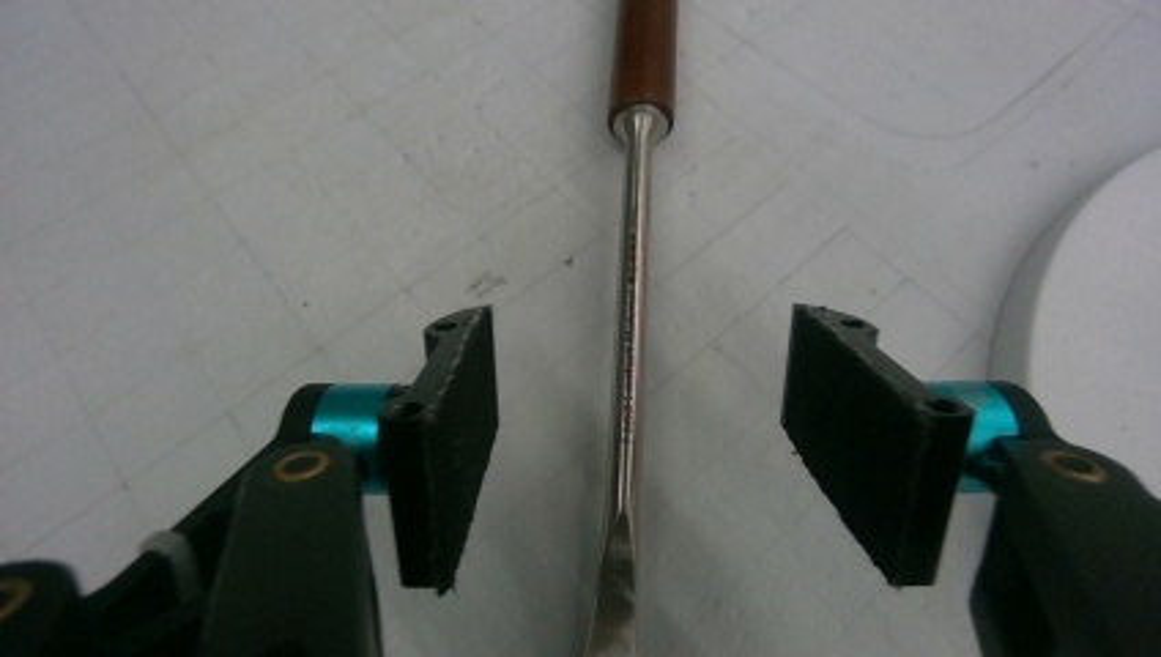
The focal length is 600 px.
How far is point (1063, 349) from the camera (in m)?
0.121
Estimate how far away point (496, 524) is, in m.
0.120
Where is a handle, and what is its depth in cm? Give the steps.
Pixel: (639, 88)
Opposite edges: (613, 65), (674, 68)
Size in the image = sqrt((674 - 613)**2 + (68 - 65)**2) = 61 px
Real size ~ 1.6 cm
Depth = focal length * real size / size in the image = 600 * 1.6 / 61 = 15.7 cm
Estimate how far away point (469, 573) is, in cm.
11.6
